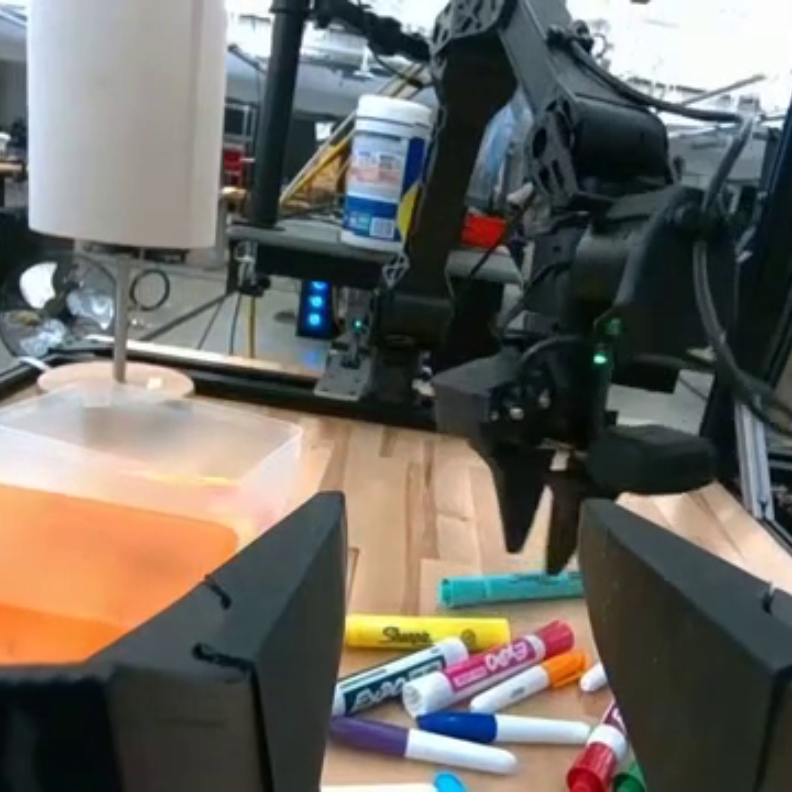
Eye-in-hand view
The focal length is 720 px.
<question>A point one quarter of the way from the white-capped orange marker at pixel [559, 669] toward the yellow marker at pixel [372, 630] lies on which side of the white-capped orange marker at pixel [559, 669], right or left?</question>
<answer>Left.</answer>
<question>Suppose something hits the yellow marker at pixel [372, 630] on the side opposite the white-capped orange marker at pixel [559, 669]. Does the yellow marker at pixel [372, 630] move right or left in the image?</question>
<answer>Right.</answer>
